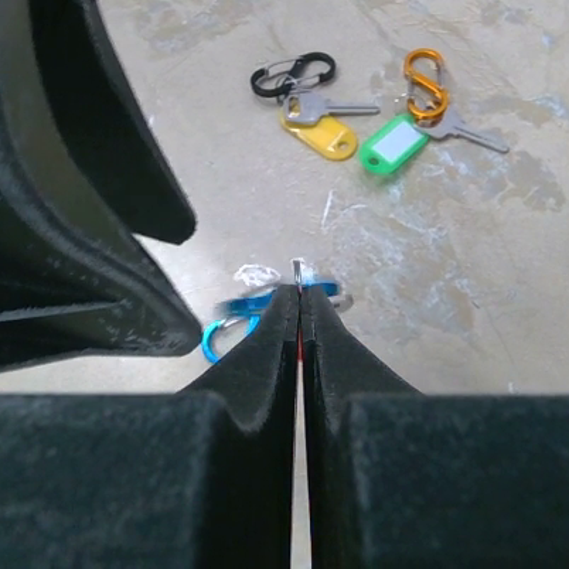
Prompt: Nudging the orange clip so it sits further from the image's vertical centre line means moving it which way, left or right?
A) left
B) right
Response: B

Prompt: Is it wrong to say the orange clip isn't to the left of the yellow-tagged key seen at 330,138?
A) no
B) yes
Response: A

